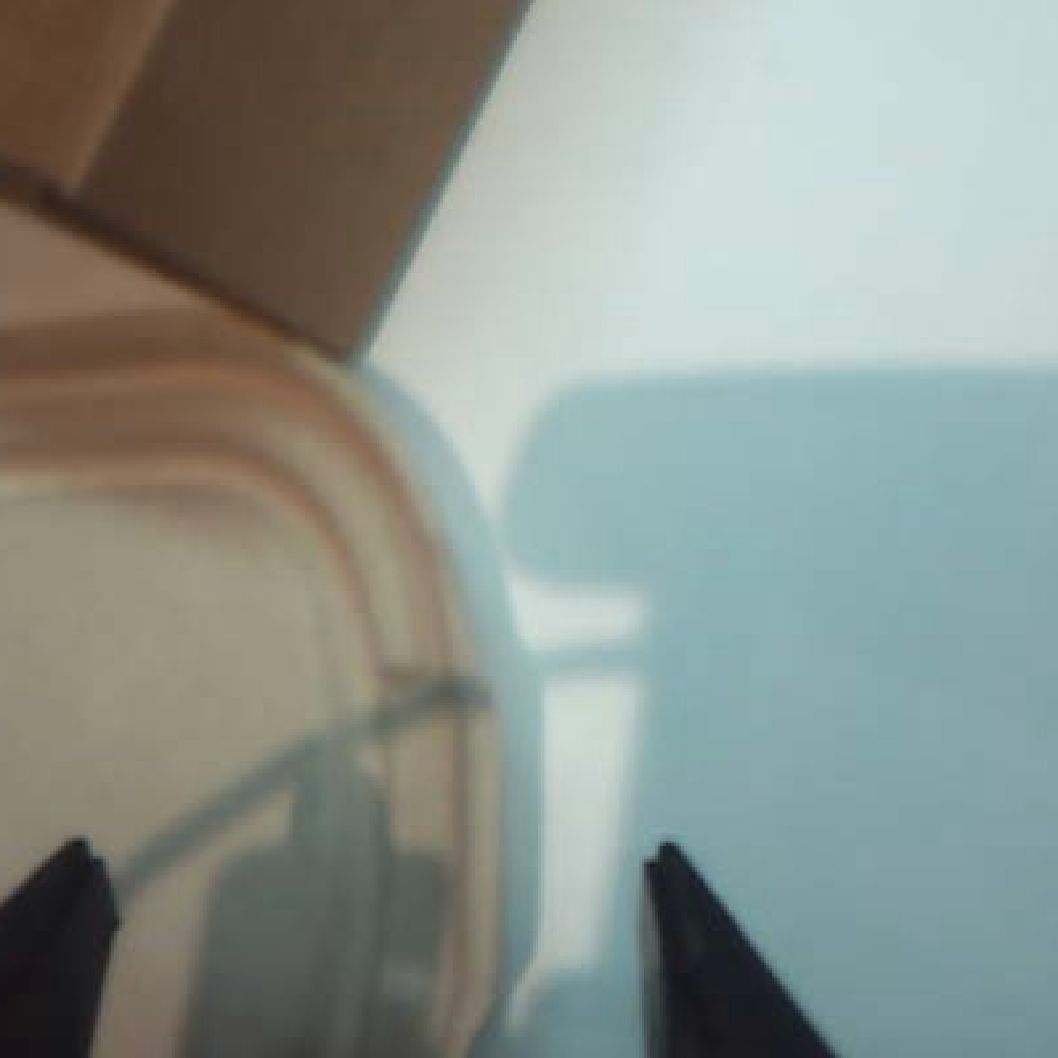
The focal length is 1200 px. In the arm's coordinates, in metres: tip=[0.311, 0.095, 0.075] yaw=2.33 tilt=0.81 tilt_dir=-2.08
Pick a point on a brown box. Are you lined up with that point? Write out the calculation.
Brown box: at (200, 17)
Where the gripper would land if lowered vertically: (557, 817)
Offset right in the picture ≈ -0.017 m
Offset up in the picture ≈ 0.075 m
Picture right, in the arm's axes = (cos(yaw), sin(yaw)) = (cos(2.33), sin(2.33)) = (-0.688, 0.725)
Picture up, in the arm's axes = (-sin(yaw), cos(yaw)) = (-0.725, -0.688)
Move = offset right × picture right + offset up × picture up = -0.017 × (-0.688, 0.725) + 0.075 × (-0.725, -0.688) = (-0.043, -0.064) m
New position = tip + move = (0.311, 0.095) + (-0.043, -0.064) = (0.268, 0.031) m
Length of the move = √((-0.043)² + (-0.064)²) = 0.077 m
Lined up (within 0.02 m)? 0.077 ≥ 0.02, so no
